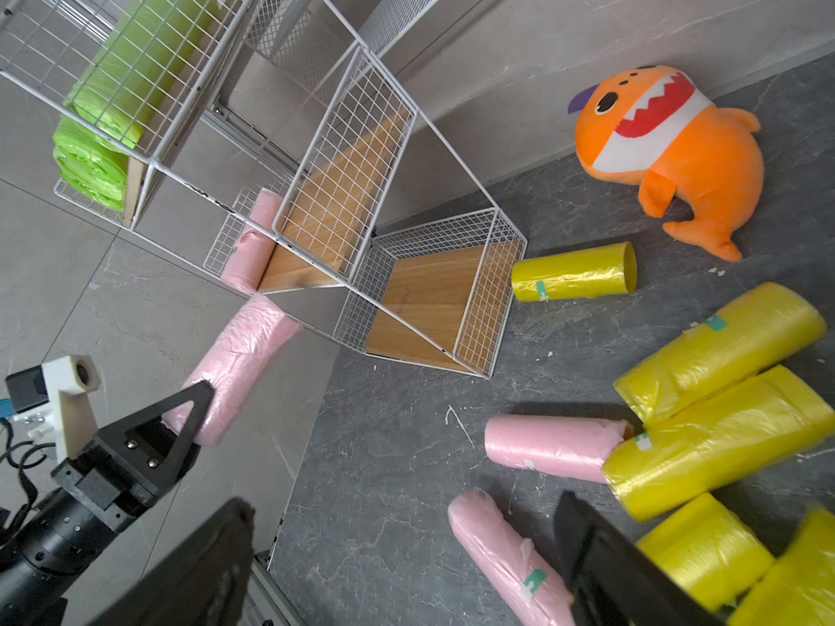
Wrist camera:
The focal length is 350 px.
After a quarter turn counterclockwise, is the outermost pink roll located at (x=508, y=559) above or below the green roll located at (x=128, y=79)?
above

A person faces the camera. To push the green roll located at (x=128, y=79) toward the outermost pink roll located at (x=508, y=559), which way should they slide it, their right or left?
left

